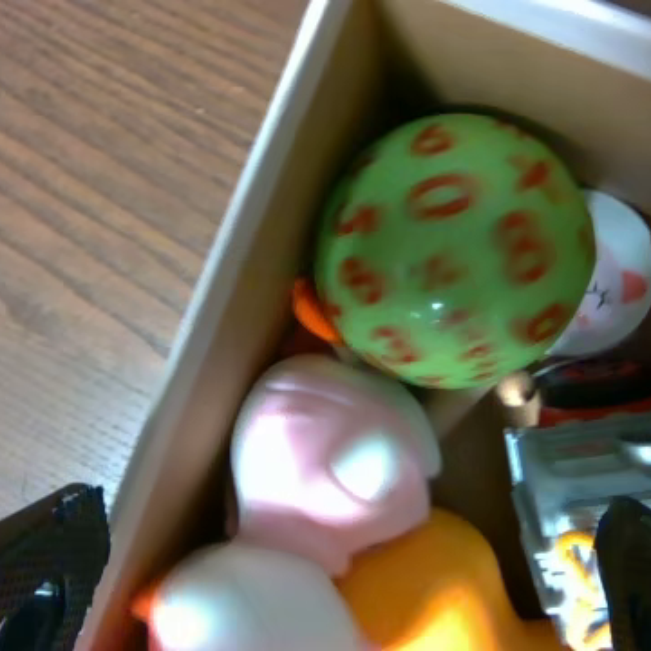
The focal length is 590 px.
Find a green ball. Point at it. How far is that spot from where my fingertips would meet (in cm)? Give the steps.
Where the fingertips would meet: pixel (346, 538), depth ≈ 9.5 cm
Green ball: pixel (454, 252), depth ≈ 12.3 cm
Ahead = object depth − fingertip depth = 12.3 − 9.5 = 2.8 cm
Right of the fingertips ≈ 2.3 cm
Down from the fingertips ≈ -5.0 cm
Straight-line distance = √(ahead² + right² + down²) = √(2.8² + 2.3² + (-5.0)²) = 6.2 cm
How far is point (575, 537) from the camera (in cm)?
12.0
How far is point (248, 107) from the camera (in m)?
0.197
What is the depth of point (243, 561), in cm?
13.4
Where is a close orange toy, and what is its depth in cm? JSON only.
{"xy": [422, 590], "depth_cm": 14.1}
